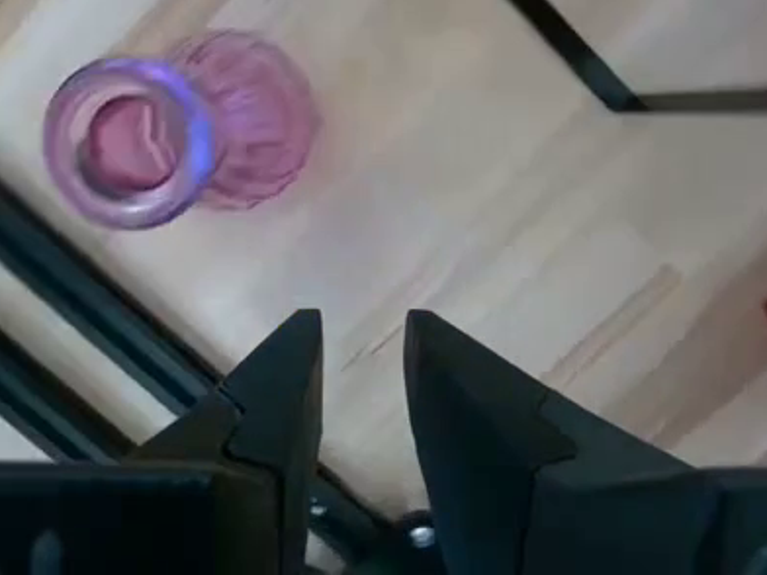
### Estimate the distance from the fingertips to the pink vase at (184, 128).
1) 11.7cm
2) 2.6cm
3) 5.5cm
3) 5.5cm

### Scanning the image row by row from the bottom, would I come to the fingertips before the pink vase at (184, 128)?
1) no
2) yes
2) yes

